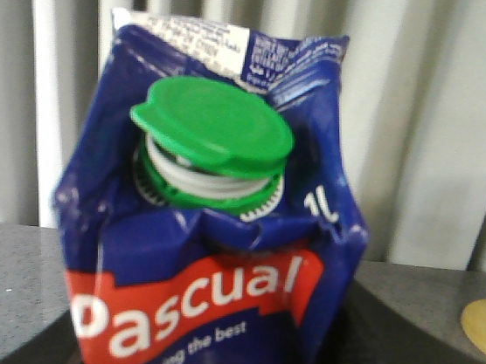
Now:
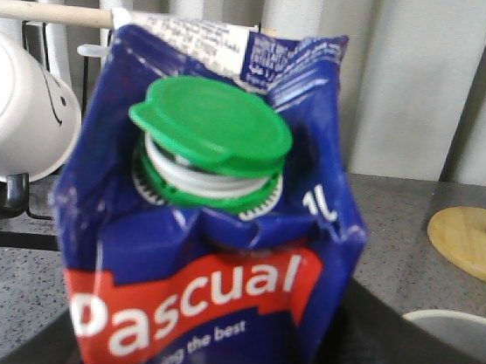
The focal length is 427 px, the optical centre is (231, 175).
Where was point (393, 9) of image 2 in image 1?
[425, 138]
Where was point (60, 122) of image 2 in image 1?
hidden
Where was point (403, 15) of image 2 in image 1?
[433, 143]
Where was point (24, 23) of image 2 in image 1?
hidden
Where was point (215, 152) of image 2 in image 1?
moved
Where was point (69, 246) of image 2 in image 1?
on the gripper
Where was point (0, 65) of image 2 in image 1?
hidden
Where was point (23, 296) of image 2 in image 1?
out of view
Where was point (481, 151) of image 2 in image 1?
out of view
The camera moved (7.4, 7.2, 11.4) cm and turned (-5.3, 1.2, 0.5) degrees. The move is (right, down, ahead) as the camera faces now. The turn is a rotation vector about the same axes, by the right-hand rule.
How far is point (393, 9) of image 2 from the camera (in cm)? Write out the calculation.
In image 1: (425, 138)
Lens distortion: small
Without the rotation = (425, 138) rotated by (5.3, -1.2, -0.5) degrees = (416, 97)
Parallax in y = 97 - 9 = 88 px
Pixels from centre = 97 - 175 = -78 px
Depth = (focal length * move down - pixels from centre * move ahead) / parallax = (427 * 7.2 - (-78) * 11.4) / 88 = (3074.4 - (-889.2)) / 88 = 3963.6 / 88 = 45.0 cm
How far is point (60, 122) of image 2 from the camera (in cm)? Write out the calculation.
In image 1: hidden, so can't triangulate
Depth: about 30.0 cm
